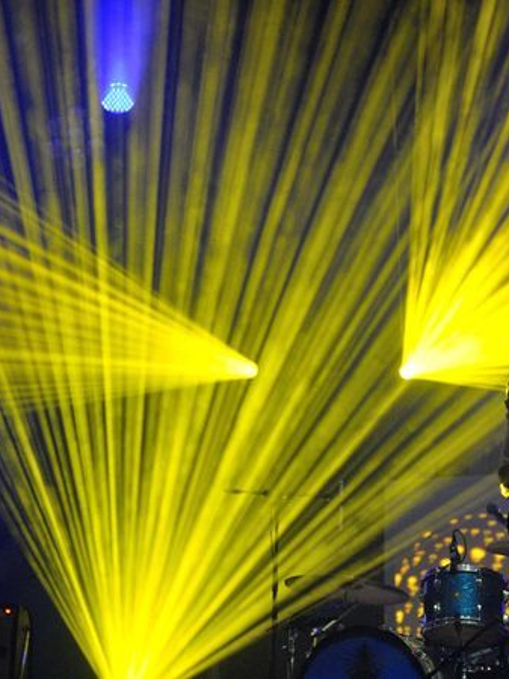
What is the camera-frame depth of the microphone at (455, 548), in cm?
621.5
